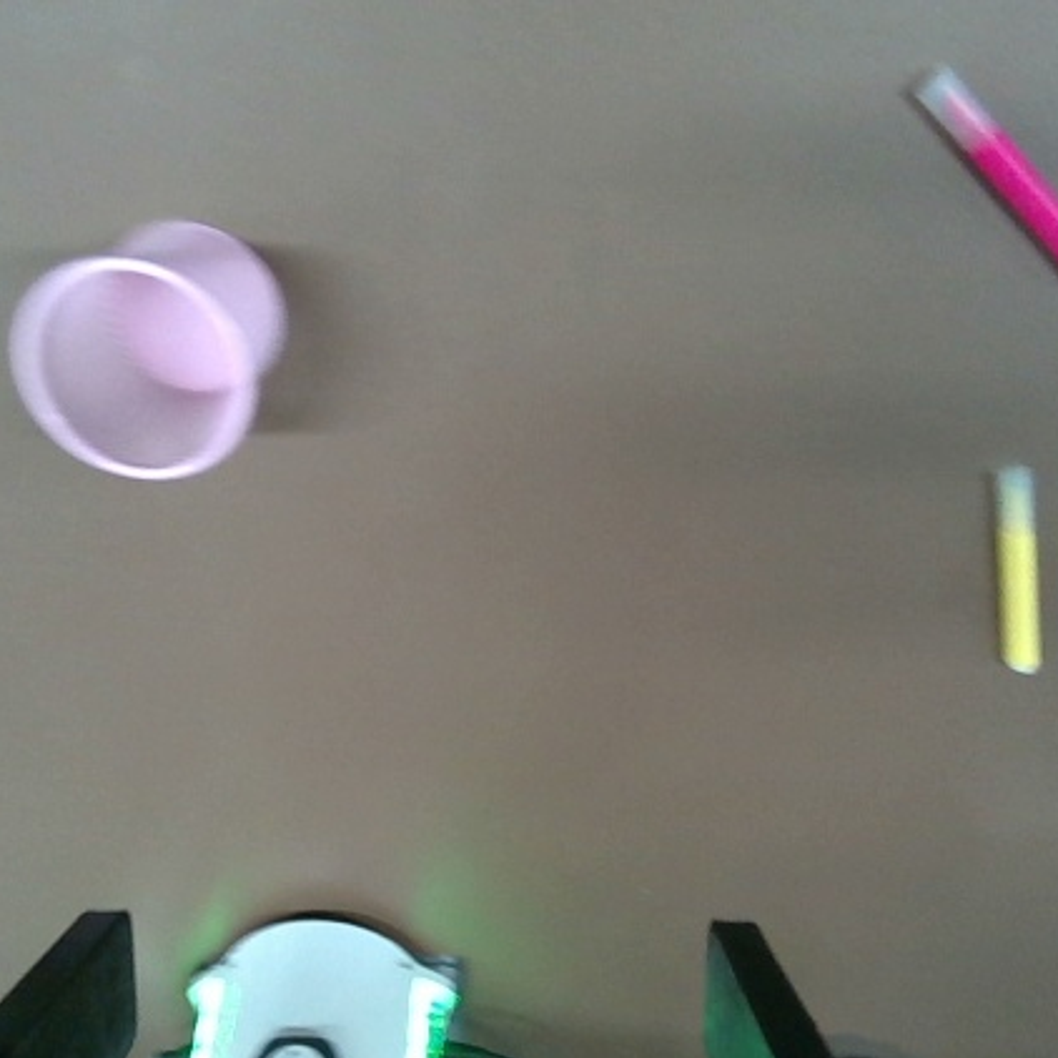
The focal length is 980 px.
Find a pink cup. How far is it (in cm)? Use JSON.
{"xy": [141, 344], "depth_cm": 46.6}
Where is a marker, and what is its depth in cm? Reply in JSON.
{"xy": [966, 124], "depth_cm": 42.0}
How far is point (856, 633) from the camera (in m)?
0.565
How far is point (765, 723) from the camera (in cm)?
59.8
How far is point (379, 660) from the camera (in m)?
0.571
